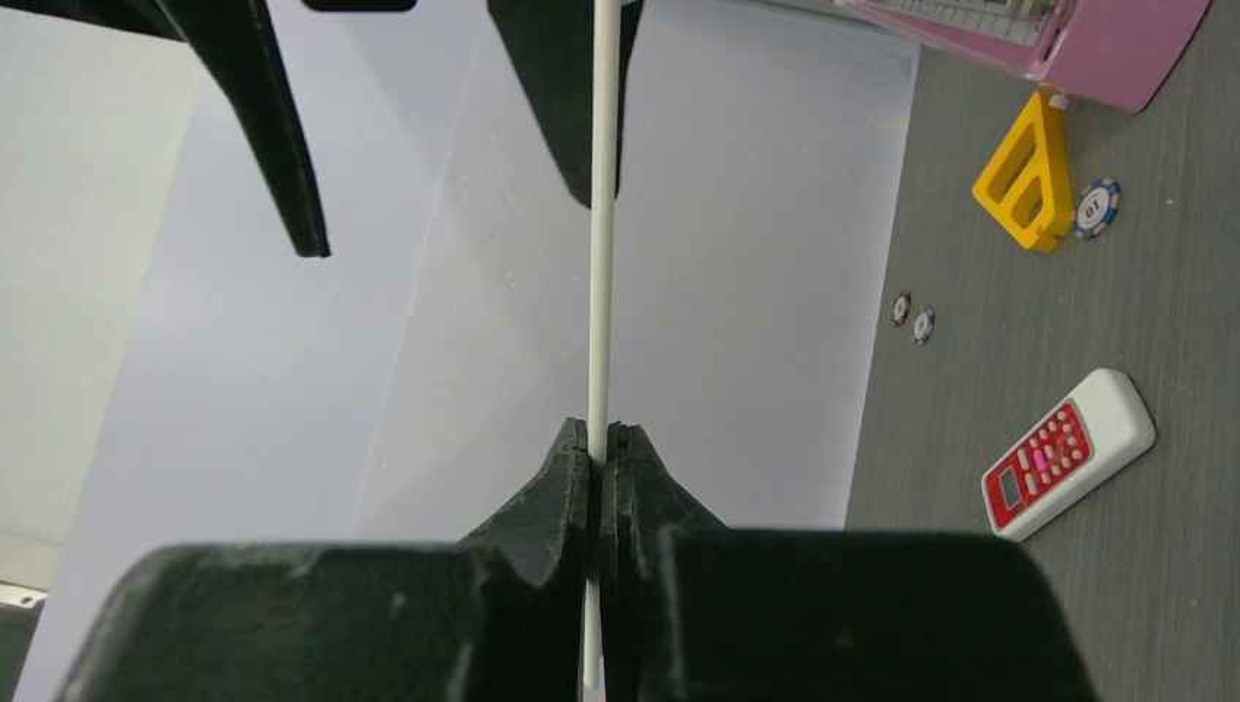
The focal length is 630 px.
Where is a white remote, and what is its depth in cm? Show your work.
Position in the image: (1091, 435)
Endpoints: (1038, 424), (1088, 492)
Span in the image = sqrt((1088 - 1038)^2 + (492 - 424)^2) = 84 px
Actual span: about 5.0 cm
Depth = focal length * actual span / span in the image = 630 * 5.0 / 84 = 37.5 cm
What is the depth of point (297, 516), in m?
0.766
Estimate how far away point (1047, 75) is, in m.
0.401
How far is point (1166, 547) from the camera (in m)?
0.320
